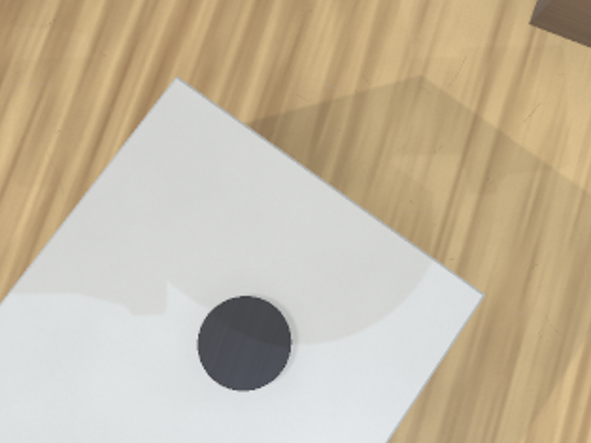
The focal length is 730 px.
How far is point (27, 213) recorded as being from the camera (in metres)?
0.296

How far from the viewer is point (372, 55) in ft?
0.989

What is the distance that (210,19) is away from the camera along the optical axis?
302 mm

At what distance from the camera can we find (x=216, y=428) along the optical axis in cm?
20.6

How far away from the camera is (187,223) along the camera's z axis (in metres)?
0.210

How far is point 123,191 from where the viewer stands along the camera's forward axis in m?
0.210

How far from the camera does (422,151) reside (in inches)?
11.75

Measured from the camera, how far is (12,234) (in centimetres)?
29.5

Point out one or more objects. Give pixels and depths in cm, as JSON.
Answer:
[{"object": "coin", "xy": [244, 344], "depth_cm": 20.5}, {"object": "box", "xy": [135, 396], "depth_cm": 20.6}]
